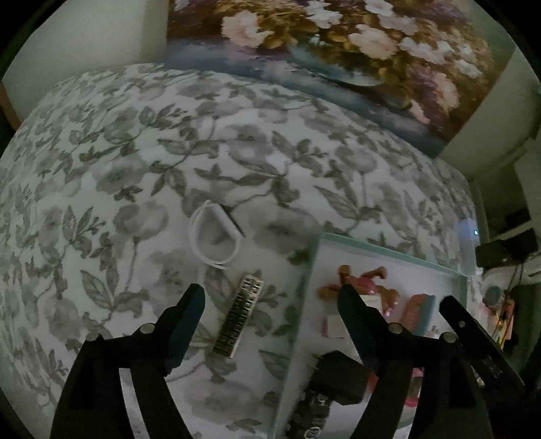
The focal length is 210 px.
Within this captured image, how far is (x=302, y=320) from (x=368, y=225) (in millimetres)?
139

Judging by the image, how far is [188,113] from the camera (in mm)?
244

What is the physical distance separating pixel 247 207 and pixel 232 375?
0.170 meters

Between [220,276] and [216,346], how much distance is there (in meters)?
0.066

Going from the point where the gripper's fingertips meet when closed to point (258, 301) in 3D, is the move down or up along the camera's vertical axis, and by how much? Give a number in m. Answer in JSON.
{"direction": "down", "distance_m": 0.031}

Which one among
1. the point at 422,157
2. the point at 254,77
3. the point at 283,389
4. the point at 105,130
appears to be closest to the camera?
the point at 283,389

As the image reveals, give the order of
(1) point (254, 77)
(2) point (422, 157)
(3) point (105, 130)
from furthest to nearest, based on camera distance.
(2) point (422, 157) > (1) point (254, 77) > (3) point (105, 130)

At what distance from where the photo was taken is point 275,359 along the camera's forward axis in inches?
6.85

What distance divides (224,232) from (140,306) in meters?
0.114

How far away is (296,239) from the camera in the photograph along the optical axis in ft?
0.700

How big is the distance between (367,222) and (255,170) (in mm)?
149

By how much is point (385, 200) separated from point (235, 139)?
8.52 inches

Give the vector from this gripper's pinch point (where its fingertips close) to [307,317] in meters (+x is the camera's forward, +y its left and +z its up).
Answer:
(0.059, -0.037, -0.050)

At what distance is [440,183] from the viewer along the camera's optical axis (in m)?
0.310

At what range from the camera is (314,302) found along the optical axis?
19.5cm

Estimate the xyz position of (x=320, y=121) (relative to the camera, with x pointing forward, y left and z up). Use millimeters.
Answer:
(280, -78, 170)

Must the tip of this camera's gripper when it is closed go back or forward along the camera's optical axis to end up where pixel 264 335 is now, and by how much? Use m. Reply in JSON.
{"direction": "forward", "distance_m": 0.049}

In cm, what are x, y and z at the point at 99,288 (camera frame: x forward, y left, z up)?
(15.8, 17.9, -6.0)

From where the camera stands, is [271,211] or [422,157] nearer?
[271,211]

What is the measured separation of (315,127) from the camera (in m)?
0.273

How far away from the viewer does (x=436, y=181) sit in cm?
30.7

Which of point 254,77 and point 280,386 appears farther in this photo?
point 254,77

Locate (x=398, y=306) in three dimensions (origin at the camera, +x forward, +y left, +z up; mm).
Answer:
(208, -159, -92)

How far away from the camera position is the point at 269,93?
0.282m

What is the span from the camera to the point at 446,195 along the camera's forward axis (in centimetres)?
30.5

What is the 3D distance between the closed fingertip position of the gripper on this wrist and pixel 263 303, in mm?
68
